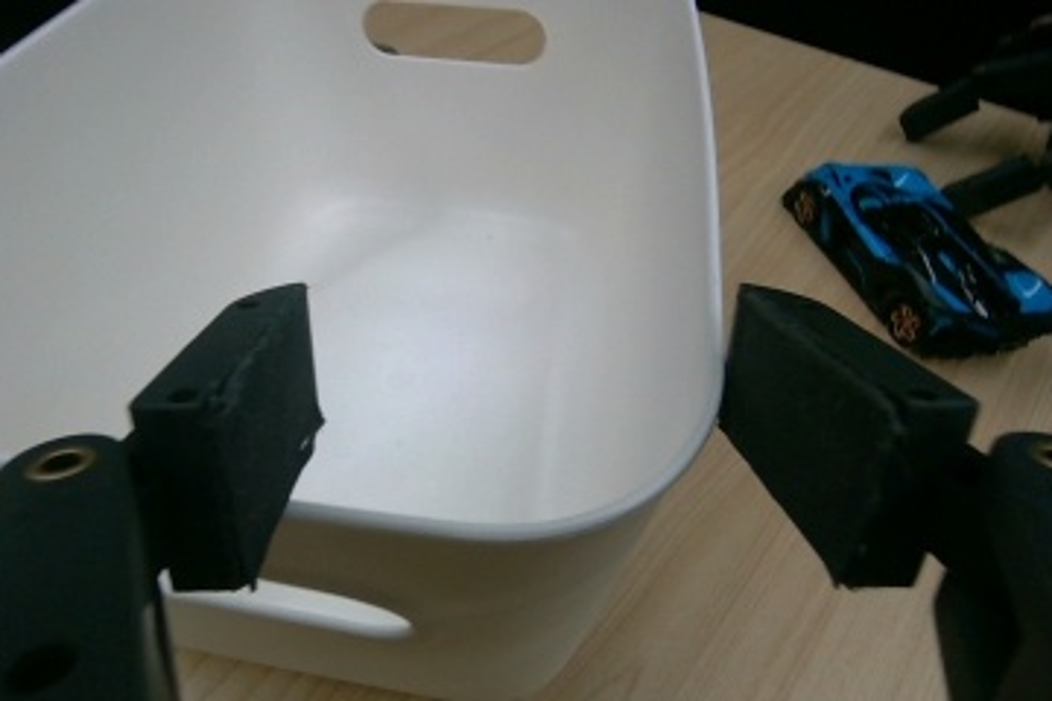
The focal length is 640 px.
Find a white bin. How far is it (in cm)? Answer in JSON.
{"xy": [191, 156], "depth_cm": 26.5}
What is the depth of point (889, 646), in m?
0.213
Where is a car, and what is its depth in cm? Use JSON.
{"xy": [962, 302], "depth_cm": 27.9}
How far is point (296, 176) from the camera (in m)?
0.322
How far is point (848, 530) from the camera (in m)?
0.077
